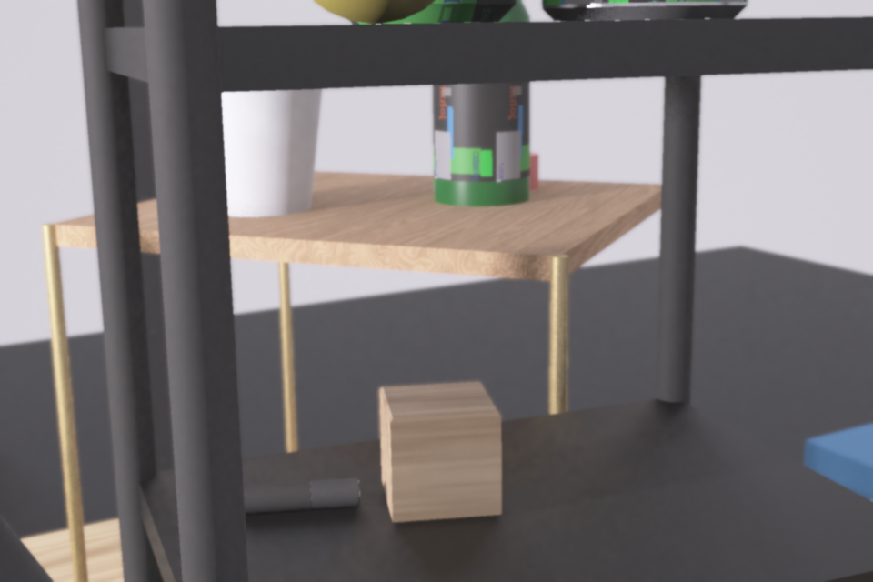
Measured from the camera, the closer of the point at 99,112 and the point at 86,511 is the point at 99,112.
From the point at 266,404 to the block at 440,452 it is 12 ft.
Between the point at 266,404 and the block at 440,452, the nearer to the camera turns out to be the block at 440,452.
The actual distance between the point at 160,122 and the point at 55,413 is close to 13 ft.
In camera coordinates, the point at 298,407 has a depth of 13 ft.
